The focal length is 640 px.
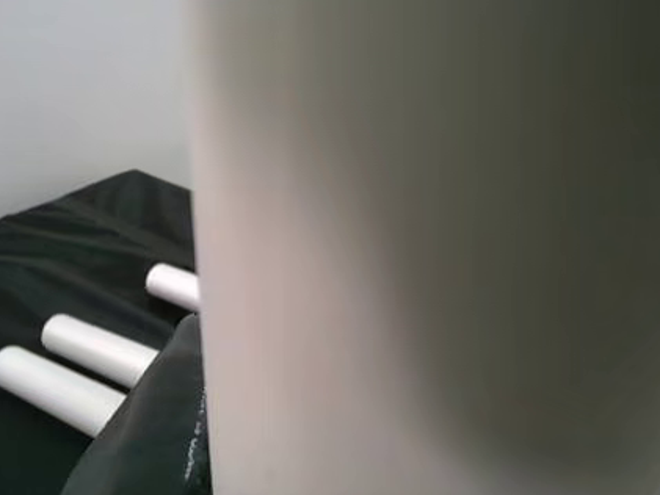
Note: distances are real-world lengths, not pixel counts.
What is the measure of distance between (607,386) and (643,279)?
0.011 metres

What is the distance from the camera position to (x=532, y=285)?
5.1 cm

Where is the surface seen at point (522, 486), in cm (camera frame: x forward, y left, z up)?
(6.1, -1.8, -2.3)

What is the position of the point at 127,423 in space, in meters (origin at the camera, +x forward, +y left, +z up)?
(0.068, 0.022, -0.019)

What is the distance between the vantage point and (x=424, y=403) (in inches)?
2.22

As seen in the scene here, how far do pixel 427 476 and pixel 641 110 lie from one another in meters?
0.036

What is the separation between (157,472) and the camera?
0.063 m

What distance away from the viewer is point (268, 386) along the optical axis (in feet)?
0.202

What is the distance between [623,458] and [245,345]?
38mm

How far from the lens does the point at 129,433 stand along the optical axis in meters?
0.067

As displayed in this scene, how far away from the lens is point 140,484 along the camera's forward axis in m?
0.062

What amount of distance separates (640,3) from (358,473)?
0.044 meters

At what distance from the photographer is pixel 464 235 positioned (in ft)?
0.164

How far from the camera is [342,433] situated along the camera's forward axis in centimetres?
5.9

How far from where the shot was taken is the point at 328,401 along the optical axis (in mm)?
58

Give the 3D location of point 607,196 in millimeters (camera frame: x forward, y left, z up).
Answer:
(48, -20, 4)

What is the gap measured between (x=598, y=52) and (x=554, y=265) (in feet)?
0.051
